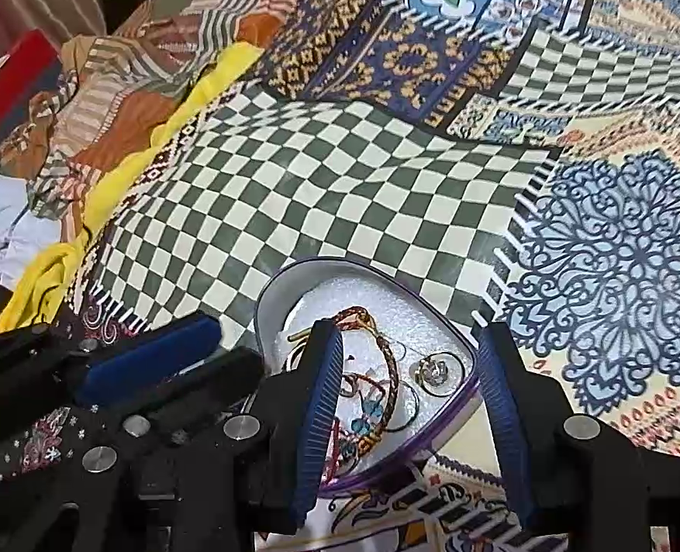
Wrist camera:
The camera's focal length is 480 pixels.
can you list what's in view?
there's a heart-shaped container with bracelets and a ring in it, a patterned bedspread, some bunched-up cloth including a yellow piece, and black gripper jaws with blue pads.
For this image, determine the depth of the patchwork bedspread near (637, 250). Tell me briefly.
18.2 cm from the camera.
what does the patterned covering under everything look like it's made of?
it looks like it's made of printed fabric.
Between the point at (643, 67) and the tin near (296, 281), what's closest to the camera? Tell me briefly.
Closer: the tin near (296, 281)
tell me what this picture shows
a black and blue gripper is reaching over a heart-shaped container of jewelry sitting on a colorful patterned bedspread, with some rumpled cloth off to the left.
